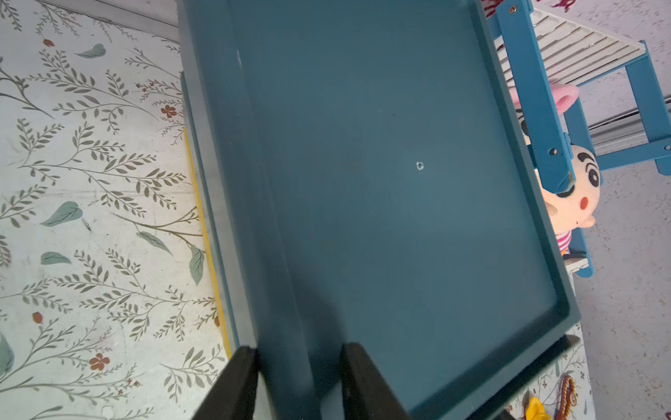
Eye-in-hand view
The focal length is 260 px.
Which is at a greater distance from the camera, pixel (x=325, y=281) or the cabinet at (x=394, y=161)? the cabinet at (x=394, y=161)
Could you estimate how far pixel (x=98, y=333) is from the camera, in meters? Pixel (x=98, y=333) sits about 0.215 meters away.
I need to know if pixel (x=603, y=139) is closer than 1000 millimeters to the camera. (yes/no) Yes.
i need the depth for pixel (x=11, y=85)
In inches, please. That's 8.3 inches.
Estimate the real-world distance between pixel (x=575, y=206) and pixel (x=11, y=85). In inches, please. Approximately 24.5 inches.
